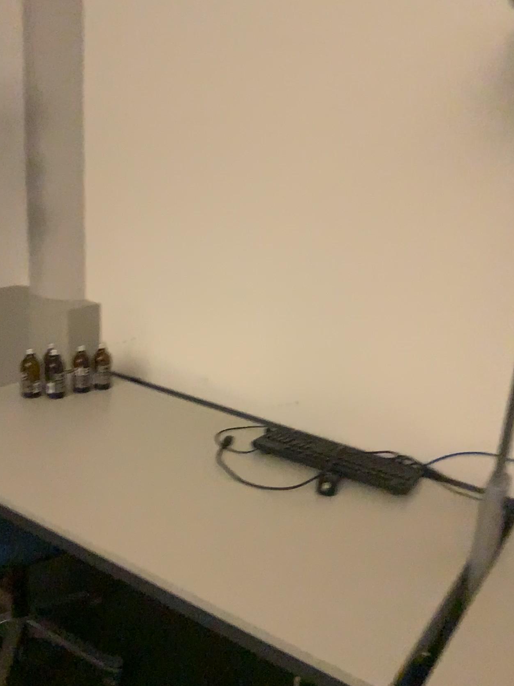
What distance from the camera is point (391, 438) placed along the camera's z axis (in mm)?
1965

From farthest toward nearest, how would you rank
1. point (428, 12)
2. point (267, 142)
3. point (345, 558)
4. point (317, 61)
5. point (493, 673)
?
point (267, 142) > point (317, 61) > point (428, 12) > point (345, 558) > point (493, 673)

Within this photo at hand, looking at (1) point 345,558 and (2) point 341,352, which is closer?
(1) point 345,558

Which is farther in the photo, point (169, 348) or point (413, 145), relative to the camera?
point (169, 348)

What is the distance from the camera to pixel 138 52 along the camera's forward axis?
2.20 meters

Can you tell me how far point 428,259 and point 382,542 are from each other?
2.55 ft

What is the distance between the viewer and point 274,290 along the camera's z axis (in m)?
2.09

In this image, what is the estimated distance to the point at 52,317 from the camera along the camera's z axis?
2502mm

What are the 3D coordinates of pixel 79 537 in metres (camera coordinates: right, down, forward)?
(-0.39, 0.42, 1.42)

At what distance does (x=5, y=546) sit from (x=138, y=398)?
0.68 m

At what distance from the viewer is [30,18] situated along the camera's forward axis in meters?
2.42

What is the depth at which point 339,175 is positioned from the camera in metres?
1.90

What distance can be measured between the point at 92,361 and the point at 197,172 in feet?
2.41

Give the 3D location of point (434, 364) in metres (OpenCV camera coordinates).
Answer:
(0.50, 0.06, 1.85)

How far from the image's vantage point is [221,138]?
2090 mm

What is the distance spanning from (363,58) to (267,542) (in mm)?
1289

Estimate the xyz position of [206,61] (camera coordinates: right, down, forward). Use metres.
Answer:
(-0.16, -0.88, 2.07)

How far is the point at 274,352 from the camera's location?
213 centimetres

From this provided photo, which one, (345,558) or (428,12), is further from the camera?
(428,12)

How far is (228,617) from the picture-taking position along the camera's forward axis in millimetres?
1210

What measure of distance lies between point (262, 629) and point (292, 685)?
0.45 meters

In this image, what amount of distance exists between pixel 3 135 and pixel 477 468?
2121 millimetres

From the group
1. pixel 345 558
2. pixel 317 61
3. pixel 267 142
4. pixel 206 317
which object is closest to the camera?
pixel 345 558
